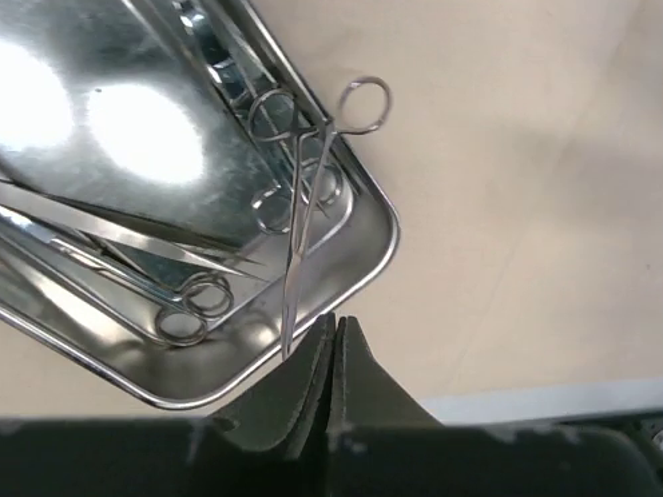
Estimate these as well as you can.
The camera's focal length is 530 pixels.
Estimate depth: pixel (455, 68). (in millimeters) 278
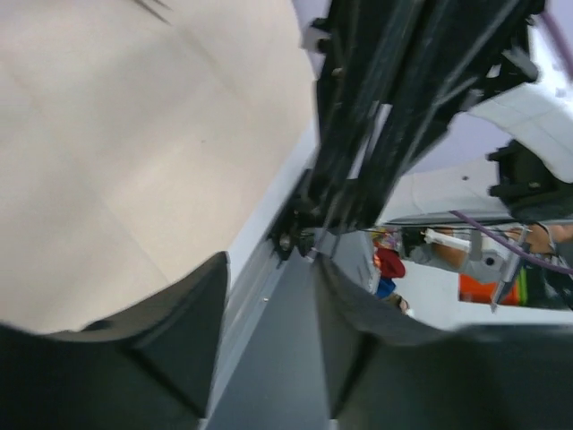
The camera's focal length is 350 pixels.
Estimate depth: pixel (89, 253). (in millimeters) 308
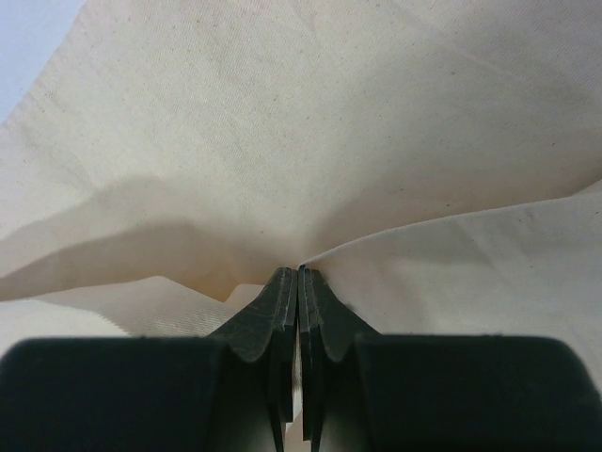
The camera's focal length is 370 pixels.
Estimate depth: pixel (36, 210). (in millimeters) 199
